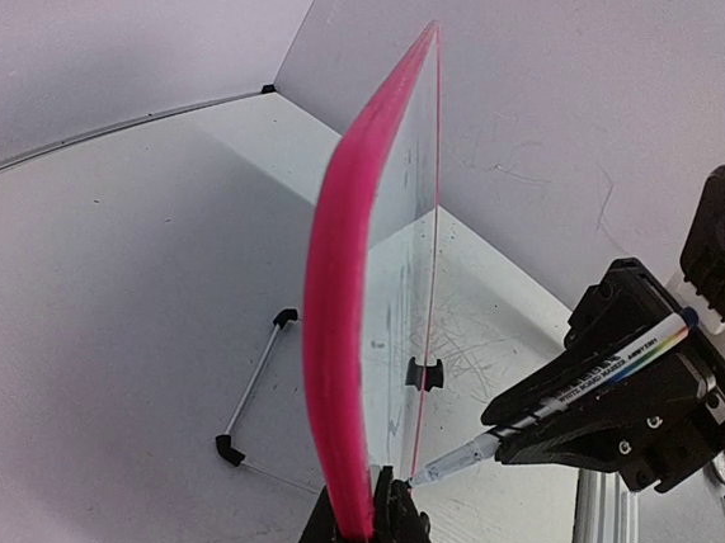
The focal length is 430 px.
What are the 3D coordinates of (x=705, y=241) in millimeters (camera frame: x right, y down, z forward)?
(124, -11, 122)

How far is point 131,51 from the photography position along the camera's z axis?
438 mm

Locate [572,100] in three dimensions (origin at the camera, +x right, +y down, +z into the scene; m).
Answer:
(0.333, -0.273, 0.598)

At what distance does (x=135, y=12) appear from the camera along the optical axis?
398 millimetres

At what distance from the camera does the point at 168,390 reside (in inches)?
11.46

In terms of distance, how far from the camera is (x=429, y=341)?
47.3 centimetres

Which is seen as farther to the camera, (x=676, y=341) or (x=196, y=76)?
(x=196, y=76)

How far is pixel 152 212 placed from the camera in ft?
1.332

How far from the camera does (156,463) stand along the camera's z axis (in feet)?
0.819

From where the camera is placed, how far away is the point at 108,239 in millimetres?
354

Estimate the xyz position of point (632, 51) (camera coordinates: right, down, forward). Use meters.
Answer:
(0.418, -0.343, 0.520)

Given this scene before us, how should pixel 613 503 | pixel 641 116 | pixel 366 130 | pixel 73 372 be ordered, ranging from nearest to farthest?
pixel 366 130 < pixel 73 372 < pixel 613 503 < pixel 641 116

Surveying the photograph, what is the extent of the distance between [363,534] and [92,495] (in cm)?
24.4

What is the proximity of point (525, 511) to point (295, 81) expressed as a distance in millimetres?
793

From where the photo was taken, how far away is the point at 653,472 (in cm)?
14.6

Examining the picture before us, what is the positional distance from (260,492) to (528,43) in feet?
2.274

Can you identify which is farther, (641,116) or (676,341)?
(641,116)

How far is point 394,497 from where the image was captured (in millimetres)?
81

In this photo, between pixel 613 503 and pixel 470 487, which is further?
pixel 613 503

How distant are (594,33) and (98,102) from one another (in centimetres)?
71.3

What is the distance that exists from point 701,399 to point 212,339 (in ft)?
1.095

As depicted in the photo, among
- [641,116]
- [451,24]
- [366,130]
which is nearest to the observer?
[366,130]

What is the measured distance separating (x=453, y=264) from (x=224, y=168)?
1.133ft
